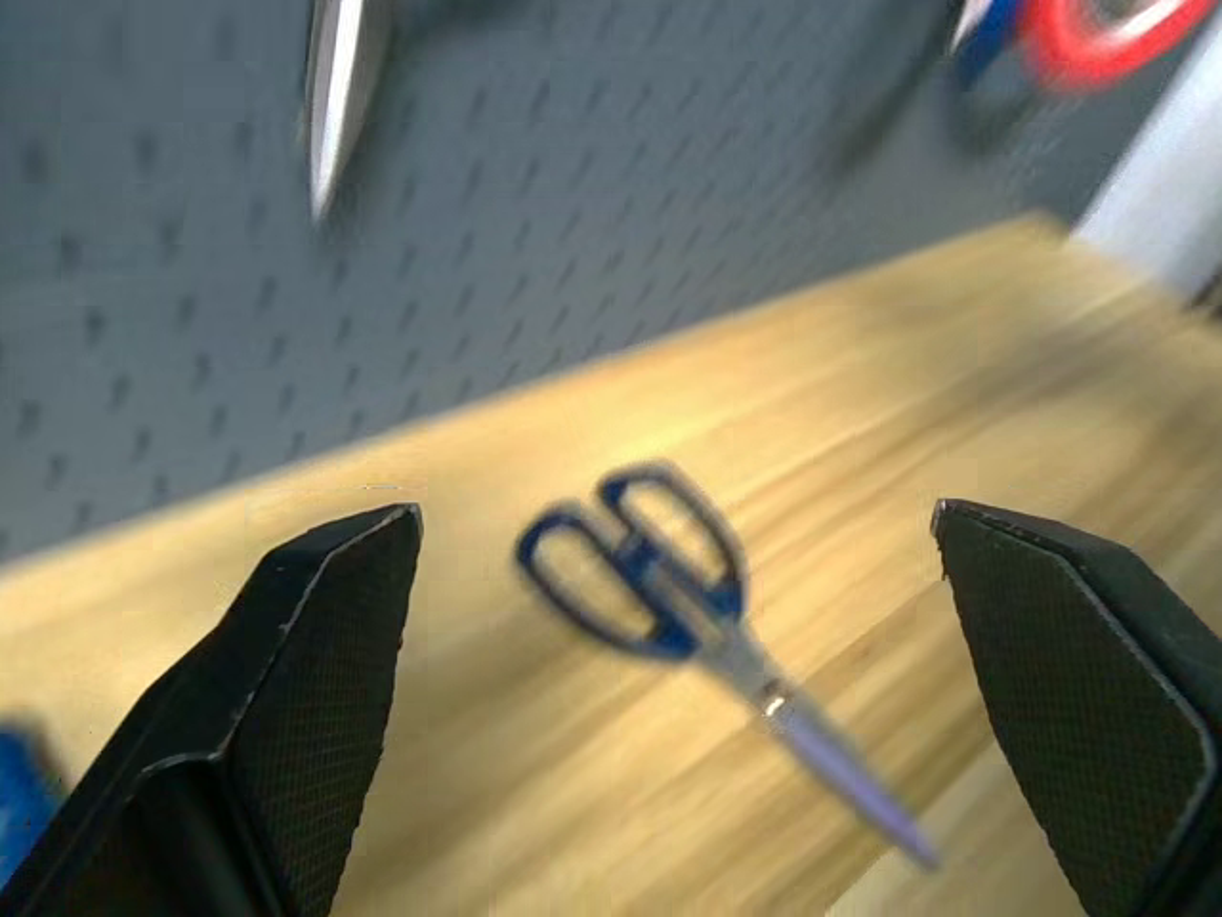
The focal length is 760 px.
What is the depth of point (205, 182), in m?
0.205
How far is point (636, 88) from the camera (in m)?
0.269
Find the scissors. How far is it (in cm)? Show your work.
Pixel: (697, 606)
Endpoints: (617, 539), (937, 859)
Span in the image = √((937 − 617)² + (859 − 539)²) = 453 px
Physical span ≈ 15.2 cm
Distance = focal length × physical span / span in the image = 760 × 15.2 / 453 = 25.5 cm
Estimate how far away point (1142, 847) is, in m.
0.064
